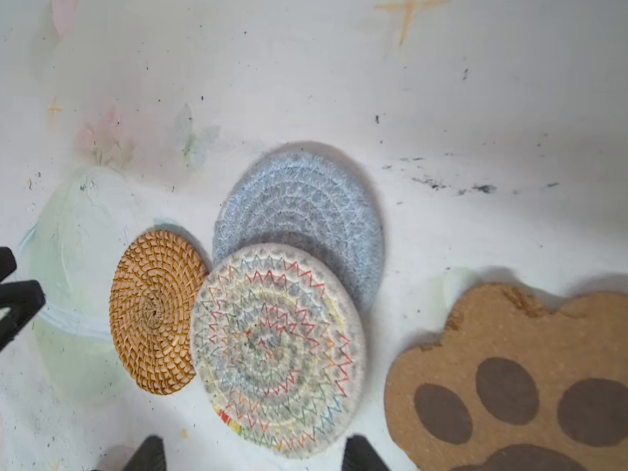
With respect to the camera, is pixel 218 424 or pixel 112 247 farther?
pixel 112 247

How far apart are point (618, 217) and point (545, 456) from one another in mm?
87

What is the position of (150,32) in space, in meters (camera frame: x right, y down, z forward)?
(-0.127, -0.147, 0.267)

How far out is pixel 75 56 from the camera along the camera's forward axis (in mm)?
311

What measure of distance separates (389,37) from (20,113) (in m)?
0.390

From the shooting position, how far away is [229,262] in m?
0.206

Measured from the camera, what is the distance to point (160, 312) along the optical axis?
240mm

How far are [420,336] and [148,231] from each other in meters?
0.196

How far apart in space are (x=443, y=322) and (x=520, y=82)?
100 mm

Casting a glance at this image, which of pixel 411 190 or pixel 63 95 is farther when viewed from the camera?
pixel 63 95

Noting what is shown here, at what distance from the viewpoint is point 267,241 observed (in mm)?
208

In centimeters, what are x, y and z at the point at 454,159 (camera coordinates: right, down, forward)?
(6.0, -3.1, 17.6)

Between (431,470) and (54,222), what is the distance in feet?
1.151

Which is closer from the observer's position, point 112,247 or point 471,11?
point 471,11

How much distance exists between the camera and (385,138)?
19.0 centimetres

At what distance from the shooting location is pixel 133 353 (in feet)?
0.812

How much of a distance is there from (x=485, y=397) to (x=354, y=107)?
0.138 m

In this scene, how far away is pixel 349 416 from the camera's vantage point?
17.3 cm

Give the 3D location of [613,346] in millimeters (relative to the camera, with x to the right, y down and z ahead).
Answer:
(103, 37, 146)

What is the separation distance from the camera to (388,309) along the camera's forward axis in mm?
184

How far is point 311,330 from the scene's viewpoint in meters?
0.185

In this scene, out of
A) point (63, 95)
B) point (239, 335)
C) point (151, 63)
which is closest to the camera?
point (239, 335)

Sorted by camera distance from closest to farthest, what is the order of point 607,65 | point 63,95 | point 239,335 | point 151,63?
1. point 607,65
2. point 239,335
3. point 151,63
4. point 63,95
